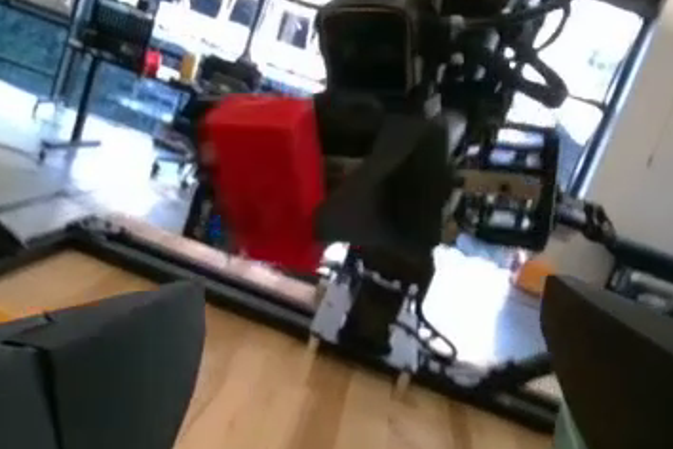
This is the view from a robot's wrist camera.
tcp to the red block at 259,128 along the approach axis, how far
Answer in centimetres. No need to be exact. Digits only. 10
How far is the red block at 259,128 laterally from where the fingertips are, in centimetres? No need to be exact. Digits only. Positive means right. -3
